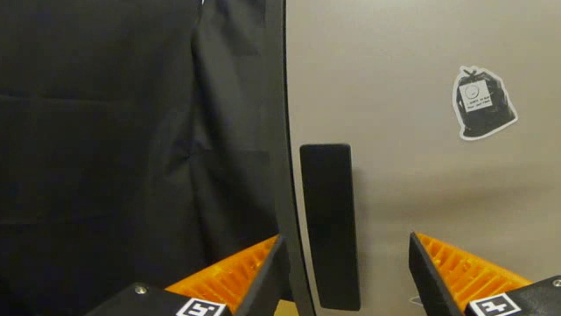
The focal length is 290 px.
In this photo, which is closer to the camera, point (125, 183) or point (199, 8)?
point (125, 183)

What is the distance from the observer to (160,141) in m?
0.988

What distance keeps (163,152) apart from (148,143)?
6.7cm

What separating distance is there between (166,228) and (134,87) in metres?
0.566

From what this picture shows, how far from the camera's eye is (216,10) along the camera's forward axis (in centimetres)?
113.3

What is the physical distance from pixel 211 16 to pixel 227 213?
0.948 m

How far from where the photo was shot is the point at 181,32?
3.471 ft

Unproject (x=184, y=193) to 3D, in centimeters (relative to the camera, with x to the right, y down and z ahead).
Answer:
(-36.1, 15.9, 102.2)

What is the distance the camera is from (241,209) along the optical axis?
3.278 ft

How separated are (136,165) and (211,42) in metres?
0.634

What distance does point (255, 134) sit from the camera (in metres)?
0.985

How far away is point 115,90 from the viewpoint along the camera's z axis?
85.4 centimetres

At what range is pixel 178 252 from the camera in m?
0.970

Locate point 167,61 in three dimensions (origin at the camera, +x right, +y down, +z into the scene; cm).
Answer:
(-46.6, -40.3, 101.5)

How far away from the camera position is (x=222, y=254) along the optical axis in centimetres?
103.7

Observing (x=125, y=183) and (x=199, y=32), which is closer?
(x=125, y=183)
